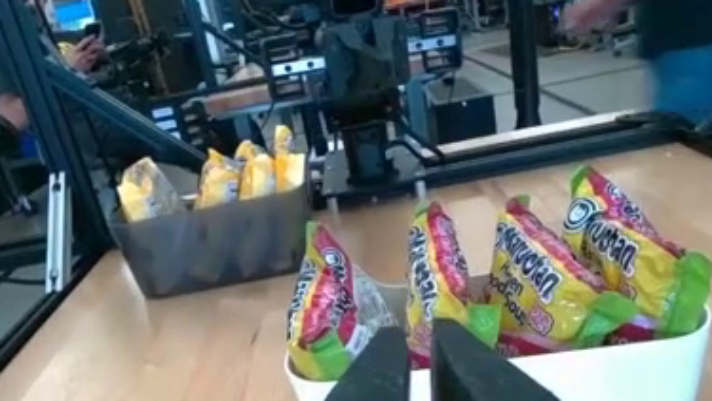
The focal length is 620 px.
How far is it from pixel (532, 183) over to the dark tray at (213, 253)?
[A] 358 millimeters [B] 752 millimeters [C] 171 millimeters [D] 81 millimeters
[A] 358 millimeters
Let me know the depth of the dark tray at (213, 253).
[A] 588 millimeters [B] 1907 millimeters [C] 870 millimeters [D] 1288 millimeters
[A] 588 millimeters
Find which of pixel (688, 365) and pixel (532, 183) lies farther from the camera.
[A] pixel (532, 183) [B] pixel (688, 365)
[A] pixel (532, 183)
